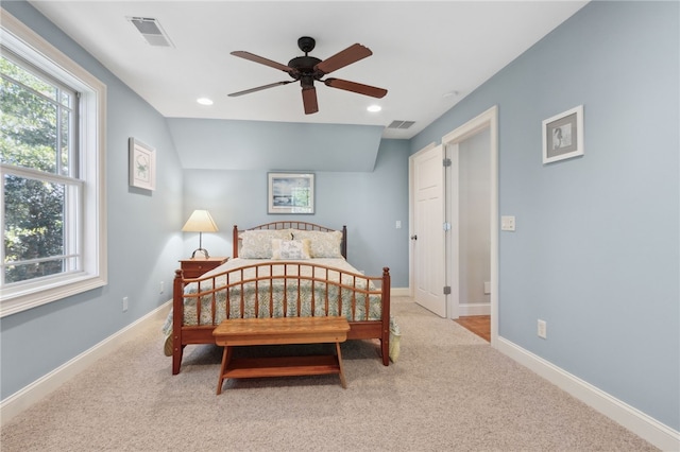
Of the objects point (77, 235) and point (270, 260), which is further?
point (270, 260)

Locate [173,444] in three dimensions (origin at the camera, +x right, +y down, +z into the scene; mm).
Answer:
(-856, 1124, 1483)

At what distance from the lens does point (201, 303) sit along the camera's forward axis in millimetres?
2174

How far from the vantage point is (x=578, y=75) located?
6.17 feet

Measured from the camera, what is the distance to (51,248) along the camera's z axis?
2182mm

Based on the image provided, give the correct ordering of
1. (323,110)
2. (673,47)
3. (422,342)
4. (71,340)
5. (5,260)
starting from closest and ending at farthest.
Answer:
1. (673,47)
2. (5,260)
3. (71,340)
4. (422,342)
5. (323,110)

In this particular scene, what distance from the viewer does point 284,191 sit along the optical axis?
446cm

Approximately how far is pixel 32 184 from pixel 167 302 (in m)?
2.21

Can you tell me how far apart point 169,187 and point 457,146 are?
3781 millimetres

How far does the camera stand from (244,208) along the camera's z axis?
14.5ft

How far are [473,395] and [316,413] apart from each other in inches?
41.5

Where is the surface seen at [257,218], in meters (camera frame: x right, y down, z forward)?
(-1.27, -0.12, 4.45)

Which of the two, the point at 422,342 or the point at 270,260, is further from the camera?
the point at 270,260

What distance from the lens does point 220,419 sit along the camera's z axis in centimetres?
167

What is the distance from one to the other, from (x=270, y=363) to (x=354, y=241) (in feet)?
8.84

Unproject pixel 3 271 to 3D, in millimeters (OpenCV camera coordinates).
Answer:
(-2095, 281, 1795)

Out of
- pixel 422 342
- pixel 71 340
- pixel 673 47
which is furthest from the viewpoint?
pixel 422 342

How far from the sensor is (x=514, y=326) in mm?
2453

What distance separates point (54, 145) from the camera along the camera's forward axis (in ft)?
7.22

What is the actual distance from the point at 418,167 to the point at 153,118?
353 cm

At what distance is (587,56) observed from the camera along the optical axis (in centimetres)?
183

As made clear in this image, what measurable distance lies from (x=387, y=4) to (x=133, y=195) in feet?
9.62

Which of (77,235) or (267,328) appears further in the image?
(77,235)
